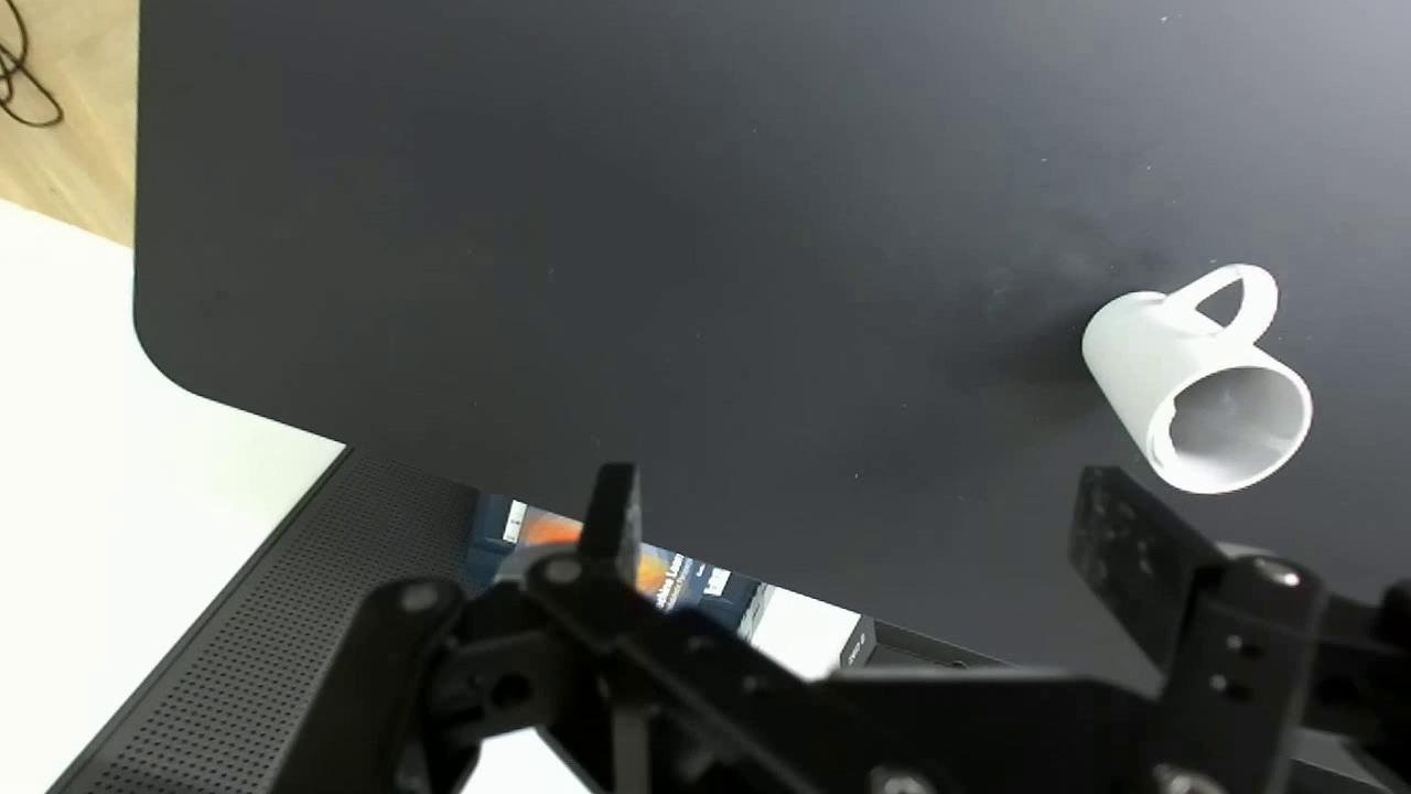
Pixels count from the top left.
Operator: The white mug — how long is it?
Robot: about 12.6 cm
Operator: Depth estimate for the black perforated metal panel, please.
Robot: about 89.6 cm
